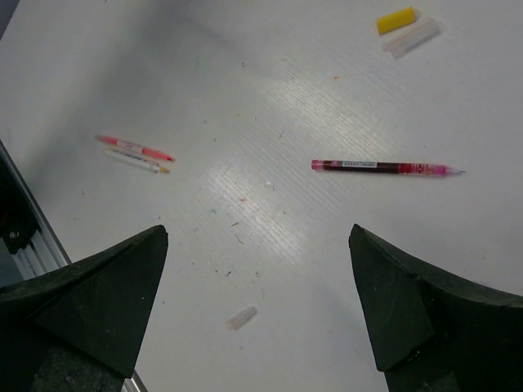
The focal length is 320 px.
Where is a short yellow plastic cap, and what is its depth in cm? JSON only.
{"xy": [396, 20], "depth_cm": 28.0}
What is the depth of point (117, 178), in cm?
42.5
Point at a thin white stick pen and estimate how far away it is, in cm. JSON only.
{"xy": [132, 160], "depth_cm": 40.7}
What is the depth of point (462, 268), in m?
0.247
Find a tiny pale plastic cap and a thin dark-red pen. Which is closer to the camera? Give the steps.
Tiny pale plastic cap: pixel (243, 317), depth ~ 32.6 cm
Thin dark-red pen: pixel (380, 167), depth ~ 27.3 cm
Depths: 27.3 < 32.6
Closer to the camera: thin dark-red pen
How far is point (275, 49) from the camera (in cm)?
33.5
